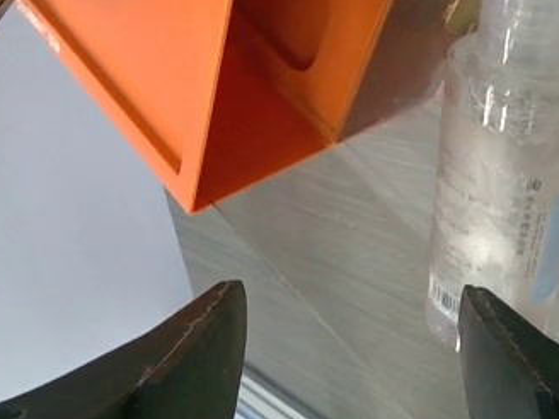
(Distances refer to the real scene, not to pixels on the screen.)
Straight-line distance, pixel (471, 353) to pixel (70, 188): 53.4 cm.
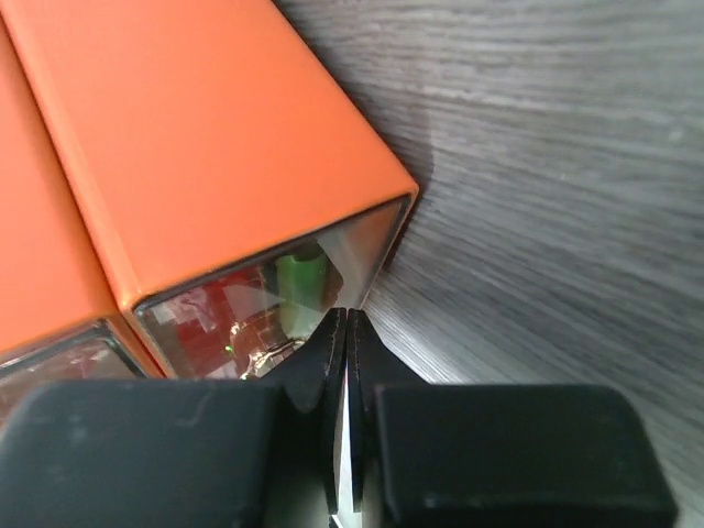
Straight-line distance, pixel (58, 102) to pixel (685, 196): 12.2 cm.
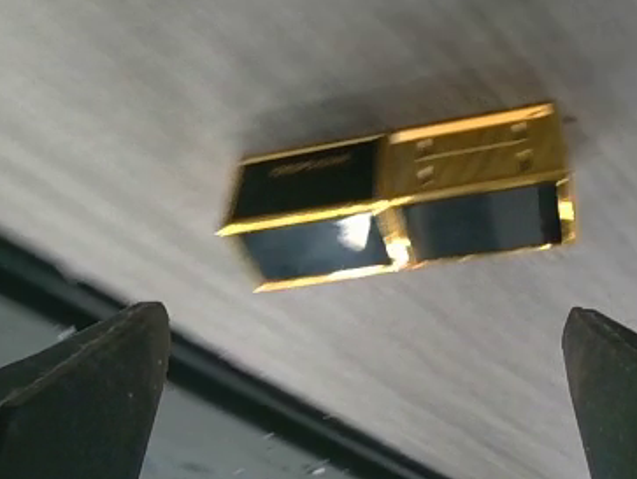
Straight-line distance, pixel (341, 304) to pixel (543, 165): 8.9 cm.
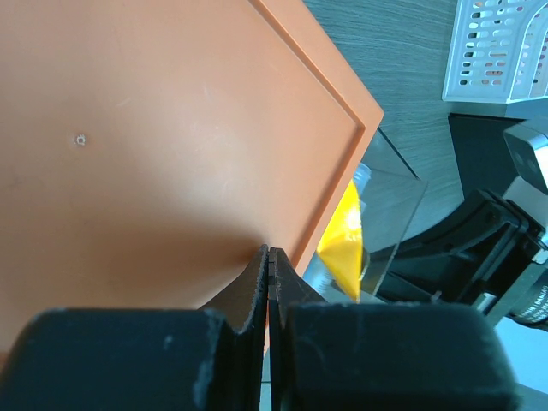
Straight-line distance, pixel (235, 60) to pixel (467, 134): 53.8 cm.
